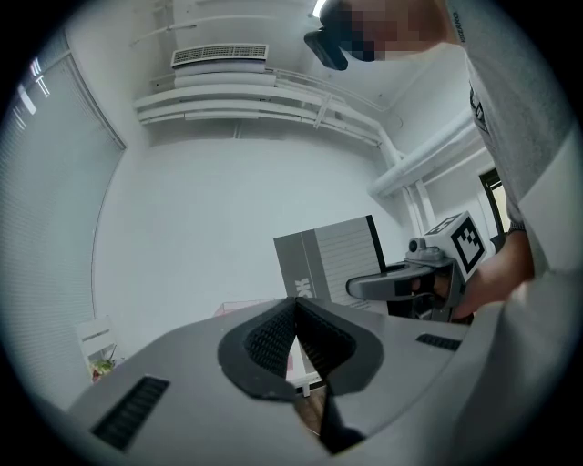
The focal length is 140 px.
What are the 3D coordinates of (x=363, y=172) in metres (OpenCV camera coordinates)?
(0.965, -0.778, 1.644)

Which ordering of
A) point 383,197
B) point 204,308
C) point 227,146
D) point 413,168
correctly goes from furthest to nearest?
point 383,197
point 227,146
point 413,168
point 204,308

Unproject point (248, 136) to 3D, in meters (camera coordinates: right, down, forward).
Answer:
(-0.498, -1.070, 1.359)

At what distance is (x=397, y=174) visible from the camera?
1.16m

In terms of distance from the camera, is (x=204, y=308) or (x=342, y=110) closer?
(x=204, y=308)

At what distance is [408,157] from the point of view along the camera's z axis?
1.02m

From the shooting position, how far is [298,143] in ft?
4.91

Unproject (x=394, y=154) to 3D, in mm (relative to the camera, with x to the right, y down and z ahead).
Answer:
(1117, -828, 1176)

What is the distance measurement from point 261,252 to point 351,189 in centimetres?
120.3

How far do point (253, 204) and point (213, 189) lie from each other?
39.3 cm

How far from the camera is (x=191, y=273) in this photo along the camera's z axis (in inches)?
34.06

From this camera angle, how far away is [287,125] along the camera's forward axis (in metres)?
1.56

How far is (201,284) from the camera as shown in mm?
867

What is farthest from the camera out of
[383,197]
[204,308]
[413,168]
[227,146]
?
[383,197]

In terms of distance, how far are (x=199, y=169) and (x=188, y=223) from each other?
21.89 inches

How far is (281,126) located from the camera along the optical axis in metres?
1.52

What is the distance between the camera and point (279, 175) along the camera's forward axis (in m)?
1.30

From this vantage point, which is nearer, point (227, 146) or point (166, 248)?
point (166, 248)

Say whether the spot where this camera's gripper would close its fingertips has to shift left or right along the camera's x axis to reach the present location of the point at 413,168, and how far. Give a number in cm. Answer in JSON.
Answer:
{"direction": "right", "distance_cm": 119.4}

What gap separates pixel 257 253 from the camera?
105.6cm

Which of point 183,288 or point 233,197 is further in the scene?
point 233,197

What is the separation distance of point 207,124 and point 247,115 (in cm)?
65.0

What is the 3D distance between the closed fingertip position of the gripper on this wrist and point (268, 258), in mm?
990

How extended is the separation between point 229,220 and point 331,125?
4.919 ft

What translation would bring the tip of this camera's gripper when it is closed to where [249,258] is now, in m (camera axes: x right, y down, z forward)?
(-0.339, 0.169, 0.919)

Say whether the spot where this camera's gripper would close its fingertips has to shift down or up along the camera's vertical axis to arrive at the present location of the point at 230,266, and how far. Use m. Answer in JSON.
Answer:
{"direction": "down", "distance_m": 0.219}

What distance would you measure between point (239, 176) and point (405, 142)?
6.671 ft
